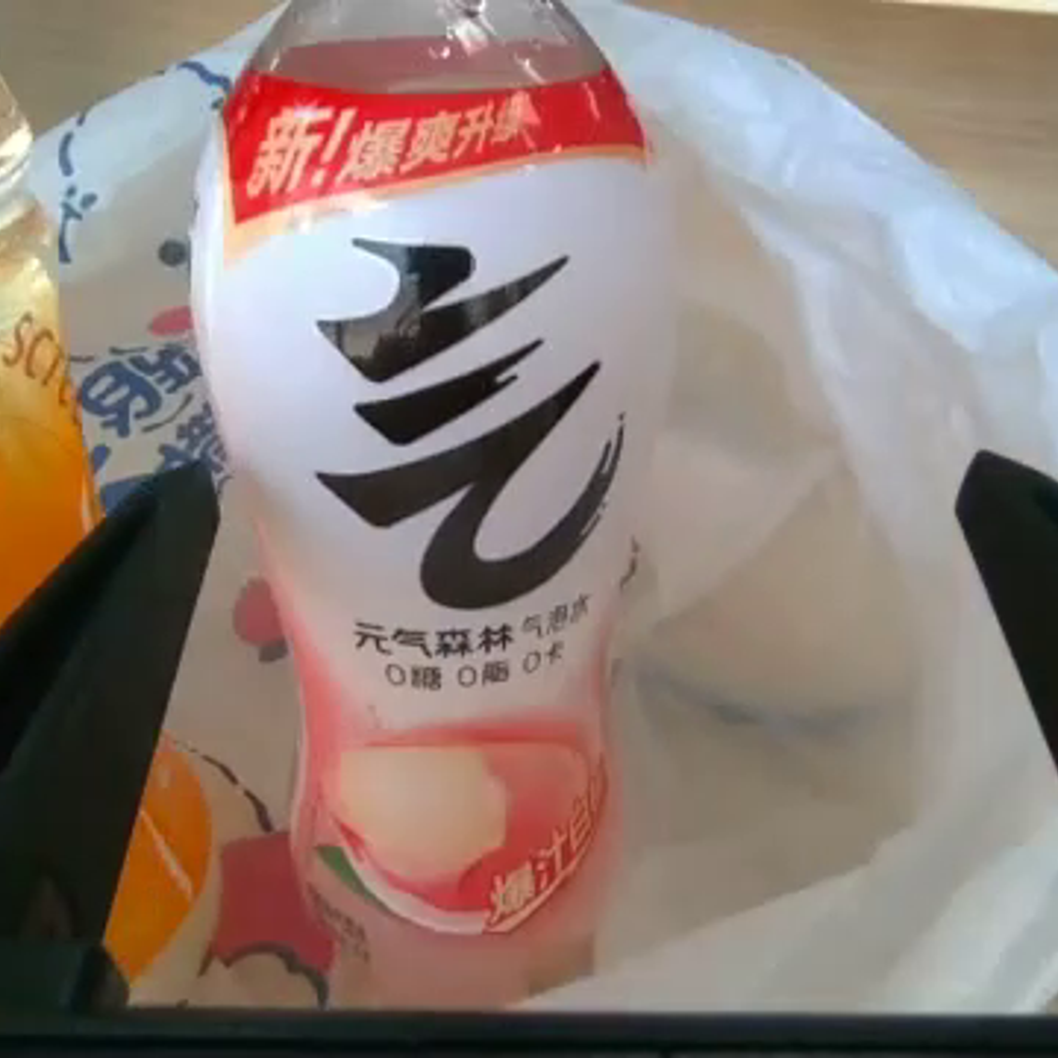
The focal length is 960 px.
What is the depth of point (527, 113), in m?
0.102
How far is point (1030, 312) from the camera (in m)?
0.157
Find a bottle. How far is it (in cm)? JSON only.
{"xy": [433, 283], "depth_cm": 10.5}
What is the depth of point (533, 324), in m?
0.109
